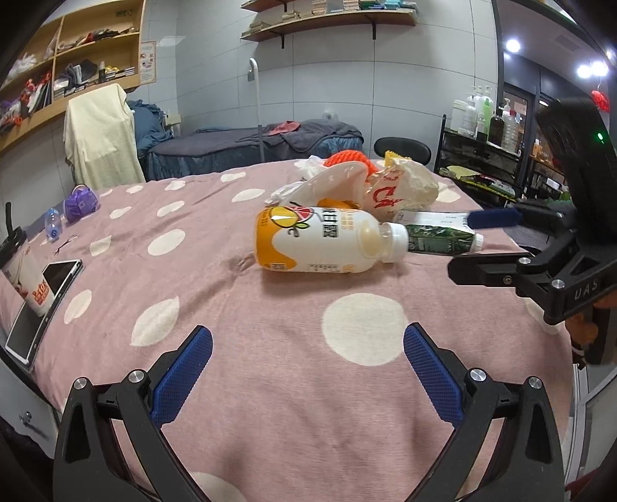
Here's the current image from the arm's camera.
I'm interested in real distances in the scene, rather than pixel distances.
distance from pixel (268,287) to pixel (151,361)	13 centimetres
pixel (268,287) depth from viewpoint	22 centimetres
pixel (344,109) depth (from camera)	128 centimetres
